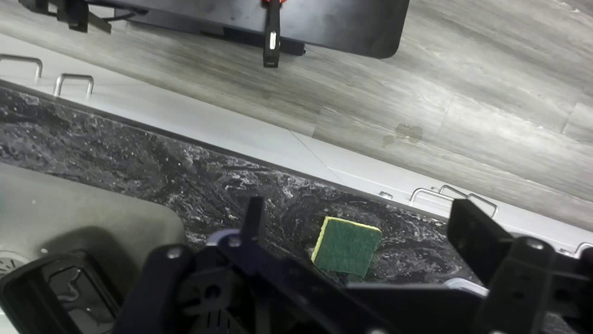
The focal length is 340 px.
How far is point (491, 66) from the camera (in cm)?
139.7
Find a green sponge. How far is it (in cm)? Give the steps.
Pixel: (349, 239)
Endpoints: (317, 240), (372, 253)
Apparent size = √((372 - 317)² + (253 - 240)²) = 57 px
Physical size ≈ 8.2 cm
Distance = focal length × physical size / apparent size = 340 × 8.2 / 57 = 48.9 cm
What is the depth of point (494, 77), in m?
1.409
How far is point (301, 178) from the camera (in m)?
0.454
